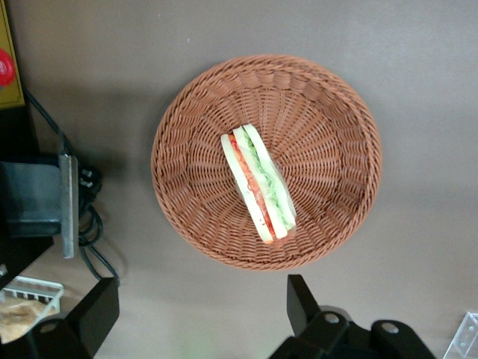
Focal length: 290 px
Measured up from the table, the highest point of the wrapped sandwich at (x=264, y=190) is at 12.8 cm.
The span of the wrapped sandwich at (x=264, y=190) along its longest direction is 15.0 cm.
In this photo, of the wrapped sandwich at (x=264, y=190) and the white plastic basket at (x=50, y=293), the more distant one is the white plastic basket.
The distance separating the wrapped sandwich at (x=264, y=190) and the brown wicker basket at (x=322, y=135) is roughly 12.2 cm.
